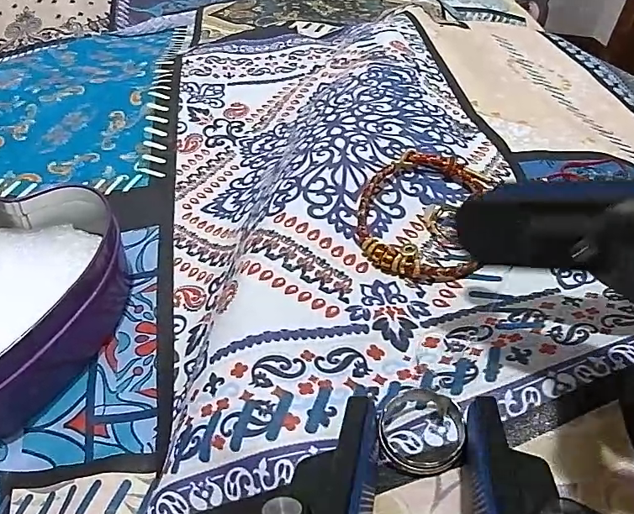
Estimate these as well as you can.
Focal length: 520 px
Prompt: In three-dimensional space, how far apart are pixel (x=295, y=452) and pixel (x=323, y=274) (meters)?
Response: 0.066 meters

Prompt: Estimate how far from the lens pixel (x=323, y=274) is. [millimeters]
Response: 170 millimeters

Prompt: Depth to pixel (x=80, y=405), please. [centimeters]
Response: 16.9 centimeters

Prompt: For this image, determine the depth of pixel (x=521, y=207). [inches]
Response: 4.4 inches

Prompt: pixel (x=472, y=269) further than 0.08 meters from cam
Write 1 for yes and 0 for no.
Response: 1

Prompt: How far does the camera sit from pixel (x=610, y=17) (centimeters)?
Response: 185.8 centimeters

